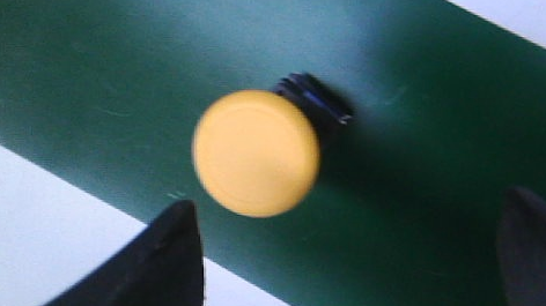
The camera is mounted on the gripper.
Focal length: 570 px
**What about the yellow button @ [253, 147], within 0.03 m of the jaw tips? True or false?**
False.

